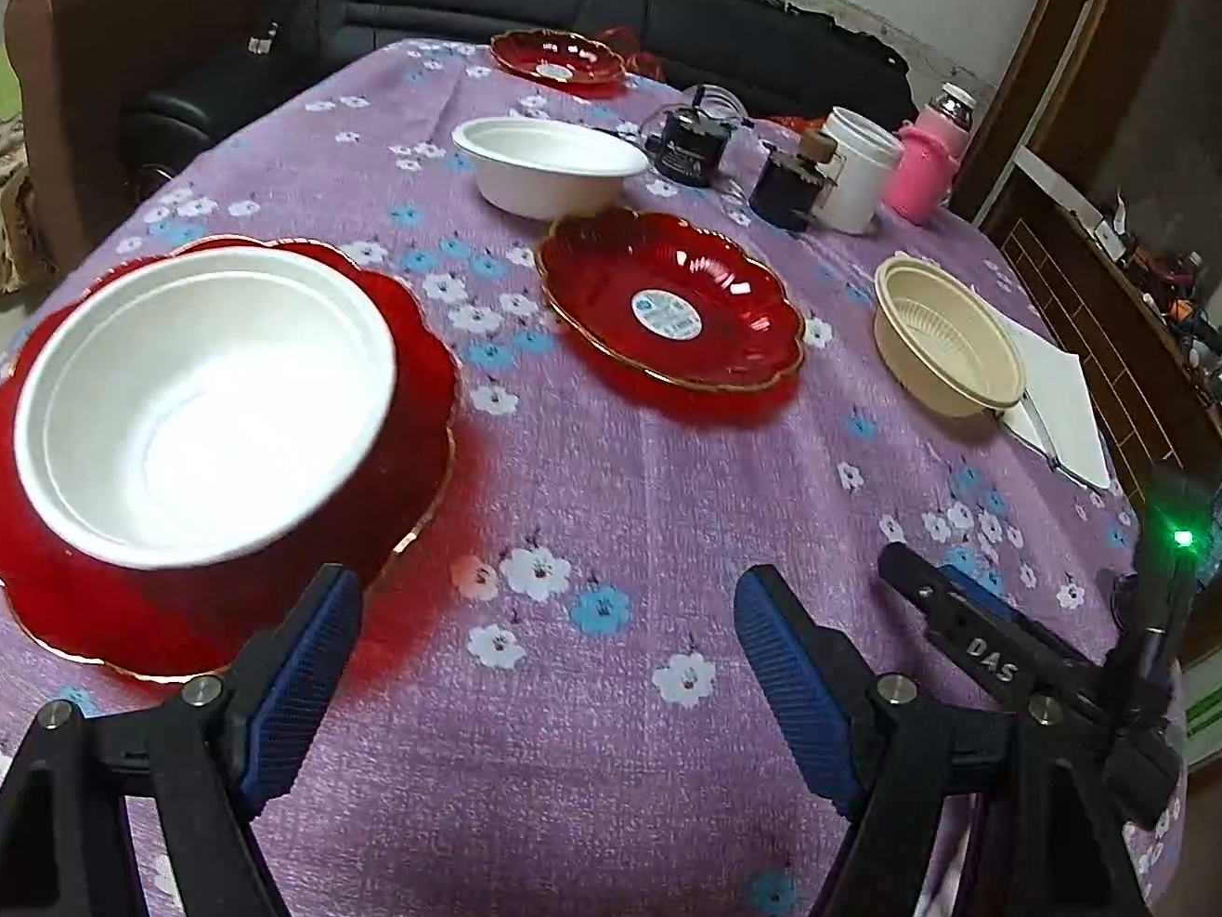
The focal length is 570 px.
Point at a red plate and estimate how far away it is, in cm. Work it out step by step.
Position in the image: (661, 294)
Edges: (539, 244), (802, 355)
Span in the image = √((802 - 539)² + (355 - 244)²) = 285 px
Physical span ≈ 16.4 cm
Depth = focal length · physical span / span in the image = 570 · 16.4 / 285 = 32.8 cm
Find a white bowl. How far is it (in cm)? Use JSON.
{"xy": [213, 391], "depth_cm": 23.0}
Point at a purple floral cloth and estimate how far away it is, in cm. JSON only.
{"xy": [568, 798], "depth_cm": 16.2}
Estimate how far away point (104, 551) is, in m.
0.123
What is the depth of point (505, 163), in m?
0.315
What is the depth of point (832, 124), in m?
0.444
